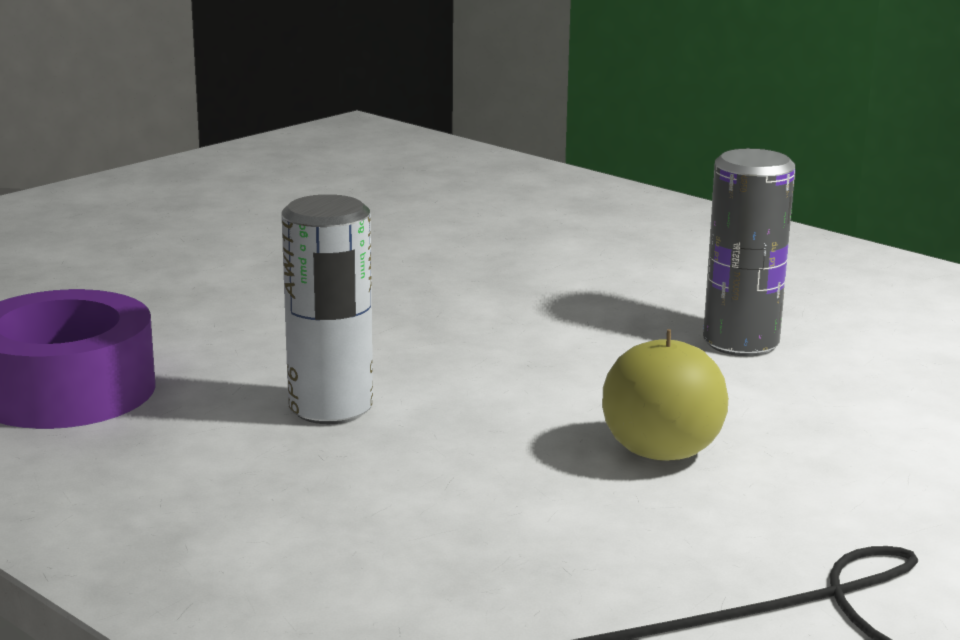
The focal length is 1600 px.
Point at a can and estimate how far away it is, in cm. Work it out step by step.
Pixel: (748, 251)
Opposite edges: (741, 355), (756, 149)
Apparent span = √((756 - 741)² + (355 - 149)²) = 207 px
Actual span ≈ 14.0 cm
Distance from the camera = focal length · actual span / apparent span = 1600 · 14.0 / 207 = 108.2 cm
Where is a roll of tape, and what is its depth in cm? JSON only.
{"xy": [75, 368], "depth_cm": 96.7}
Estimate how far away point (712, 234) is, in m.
1.08
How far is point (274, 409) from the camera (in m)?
1.01
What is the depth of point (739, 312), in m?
1.08
